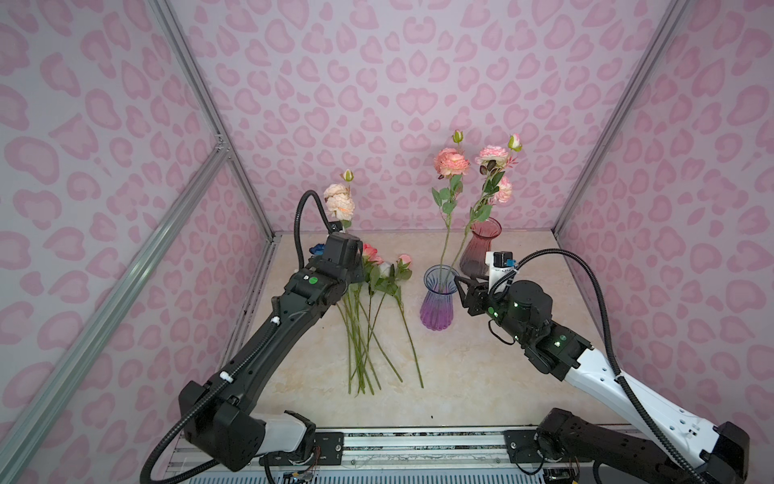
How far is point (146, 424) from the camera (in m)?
0.679
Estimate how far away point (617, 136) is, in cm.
92.2
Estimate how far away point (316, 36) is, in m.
0.768
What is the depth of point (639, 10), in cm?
72.3
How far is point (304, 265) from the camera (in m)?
0.589
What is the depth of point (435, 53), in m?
0.801
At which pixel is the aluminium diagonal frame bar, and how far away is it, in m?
(126, 289), 0.589 m
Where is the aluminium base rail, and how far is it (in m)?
(381, 450), 0.764 m
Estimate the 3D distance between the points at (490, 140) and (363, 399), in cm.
87.7
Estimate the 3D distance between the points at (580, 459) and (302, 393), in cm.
72.0
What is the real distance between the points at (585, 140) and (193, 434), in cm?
121.6
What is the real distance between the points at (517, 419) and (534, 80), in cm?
92.7
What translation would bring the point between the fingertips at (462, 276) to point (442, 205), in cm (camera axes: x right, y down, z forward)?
-4.3, -17.8, 4.1
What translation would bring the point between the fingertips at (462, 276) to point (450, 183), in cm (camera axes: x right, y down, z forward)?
-2.4, -23.1, 3.1
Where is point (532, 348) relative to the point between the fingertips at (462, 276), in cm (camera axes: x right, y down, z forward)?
8.3, 11.7, -18.9
